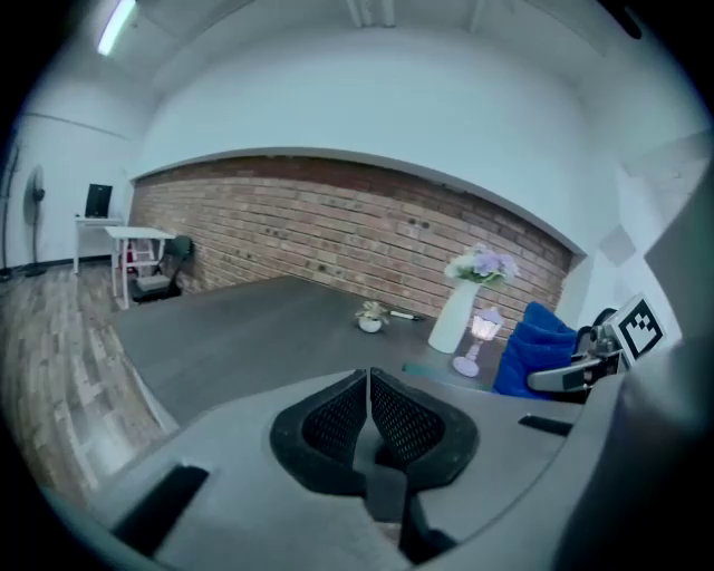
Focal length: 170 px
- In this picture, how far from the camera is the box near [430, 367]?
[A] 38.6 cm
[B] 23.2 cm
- A
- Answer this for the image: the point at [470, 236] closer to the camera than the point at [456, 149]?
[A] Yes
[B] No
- B
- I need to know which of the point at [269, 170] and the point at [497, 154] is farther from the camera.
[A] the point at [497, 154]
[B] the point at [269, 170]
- B
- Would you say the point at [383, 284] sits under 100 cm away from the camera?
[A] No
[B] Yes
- B
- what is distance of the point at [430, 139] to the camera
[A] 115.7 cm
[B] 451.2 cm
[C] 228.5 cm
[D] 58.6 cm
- D
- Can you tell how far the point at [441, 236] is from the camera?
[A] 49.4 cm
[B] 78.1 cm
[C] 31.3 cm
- B
